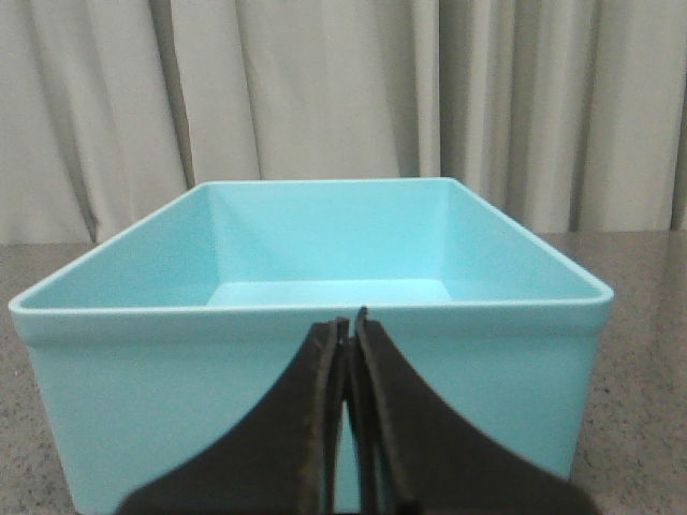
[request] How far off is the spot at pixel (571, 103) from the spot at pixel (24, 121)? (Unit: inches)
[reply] Approximately 27 inches
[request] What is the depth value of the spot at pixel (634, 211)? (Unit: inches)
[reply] Approximately 28 inches
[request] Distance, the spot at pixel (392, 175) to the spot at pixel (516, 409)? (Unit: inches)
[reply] Approximately 19 inches
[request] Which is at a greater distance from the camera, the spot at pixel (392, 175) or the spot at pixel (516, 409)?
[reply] The spot at pixel (392, 175)
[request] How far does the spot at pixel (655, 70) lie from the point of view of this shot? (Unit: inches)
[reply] Approximately 26 inches
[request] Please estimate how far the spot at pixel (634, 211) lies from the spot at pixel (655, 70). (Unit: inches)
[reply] Approximately 7 inches
